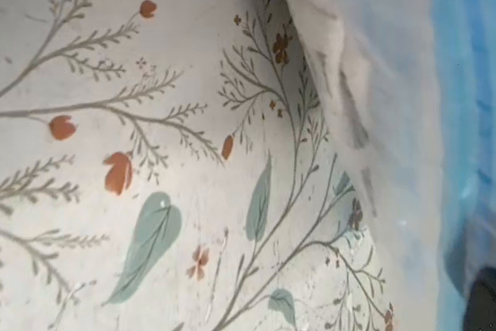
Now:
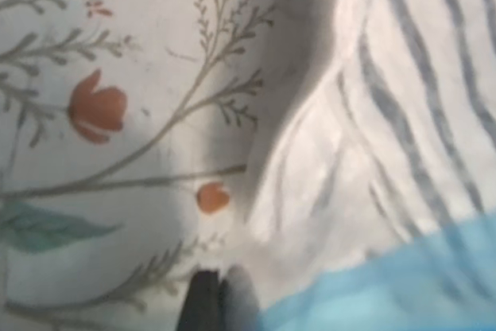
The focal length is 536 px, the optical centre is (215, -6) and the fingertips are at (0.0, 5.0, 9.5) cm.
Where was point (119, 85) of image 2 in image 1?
out of view
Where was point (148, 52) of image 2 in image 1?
[9, 15]
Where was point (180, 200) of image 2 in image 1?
[37, 129]
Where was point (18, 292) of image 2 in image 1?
out of view
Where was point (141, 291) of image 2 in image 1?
[8, 198]
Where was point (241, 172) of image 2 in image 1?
[84, 109]
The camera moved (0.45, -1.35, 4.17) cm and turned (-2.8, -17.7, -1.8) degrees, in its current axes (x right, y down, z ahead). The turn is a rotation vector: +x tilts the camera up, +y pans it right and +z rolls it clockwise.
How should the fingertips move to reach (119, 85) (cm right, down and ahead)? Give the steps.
Match in image 1: out of view, so can't triangulate
Depth by eye ≈ 9.9 cm
Right of the camera = (x - centre x) * depth / focal length = (119 - 215) * 9.9 / 536 = -1.8 cm
Down from the camera = (y - centre y) * depth / focal length = (85 - (-6)) * 9.9 / 536 = 1.7 cm
Offset = (right, down, depth) - fingertips = (-1.8, 1.7, 9.9) - (0.0, 5.0, 9.5) = (-1.8, -3.3, 0.4) cm
If I closed now, would that point be between the fingertips? no
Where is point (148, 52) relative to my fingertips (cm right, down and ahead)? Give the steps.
Match in image 1: (9, 15)
Lens distortion: small
Corrected for the turn = (9, 15) rotated by (2.8, 17.7, 1.8) degrees = (184, -15)
Shift in y = -15 - 52 = -67 px
Pixels from centre = -15 - (-6) = -9 px
Depth = (focal length * move down - pixels from centre * move ahead) / shift = (536 * (-1.35) - (-9) * 4.17) / (-67) = (-723.6 - (-37.53)) / (-67) = -686.07 / (-67) = 10.2 cm
Right of the camera = (x - centre x) * depth / focal length = (148 - 215) * 10.2 / 536 = -1.3 cm
Down from the camera = (y - centre y) * depth / focal length = (52 - (-6)) * 10.2 / 536 = 1.1 cm
Offset = (right, down, depth) - fingertips = (-1.3, 1.1, 10.2) - (0.0, 5.0, 9.5) = (-1.3, -3.9, 0.7) cm
If I closed now, would that point be between the fingertips? no
